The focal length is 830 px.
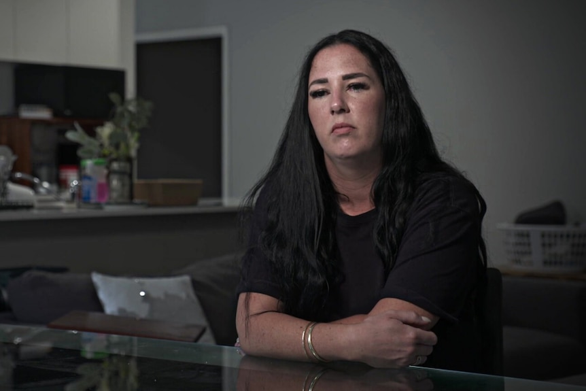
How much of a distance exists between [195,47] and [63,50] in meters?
1.23

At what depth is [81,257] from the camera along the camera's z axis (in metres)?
3.26

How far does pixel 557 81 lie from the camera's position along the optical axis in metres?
5.10

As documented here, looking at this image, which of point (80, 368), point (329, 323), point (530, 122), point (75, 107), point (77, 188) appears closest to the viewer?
point (80, 368)

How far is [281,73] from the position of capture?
6.77m

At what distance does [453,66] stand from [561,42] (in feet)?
2.67

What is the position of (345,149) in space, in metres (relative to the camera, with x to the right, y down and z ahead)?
(0.10, -0.09, 1.57)

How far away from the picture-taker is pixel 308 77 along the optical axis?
1657 millimetres

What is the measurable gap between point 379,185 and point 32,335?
708 millimetres

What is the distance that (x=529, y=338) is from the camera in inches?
134

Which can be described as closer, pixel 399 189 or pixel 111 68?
pixel 399 189

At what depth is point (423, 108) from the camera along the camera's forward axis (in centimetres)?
577

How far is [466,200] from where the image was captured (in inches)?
63.0

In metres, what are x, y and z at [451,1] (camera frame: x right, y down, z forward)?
(1.09, -1.34, 5.70)

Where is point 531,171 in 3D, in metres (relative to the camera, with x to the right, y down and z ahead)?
(1.51, -0.16, 5.23)

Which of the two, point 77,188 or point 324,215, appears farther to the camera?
point 77,188

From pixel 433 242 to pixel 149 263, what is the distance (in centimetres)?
226

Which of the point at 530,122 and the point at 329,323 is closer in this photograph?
the point at 329,323

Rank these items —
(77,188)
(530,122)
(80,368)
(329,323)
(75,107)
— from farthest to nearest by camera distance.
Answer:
(75,107), (530,122), (77,188), (329,323), (80,368)

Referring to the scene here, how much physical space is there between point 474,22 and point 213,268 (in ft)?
11.4

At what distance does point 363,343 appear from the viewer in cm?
130

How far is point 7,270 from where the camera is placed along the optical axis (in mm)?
2602

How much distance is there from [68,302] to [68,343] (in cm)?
132
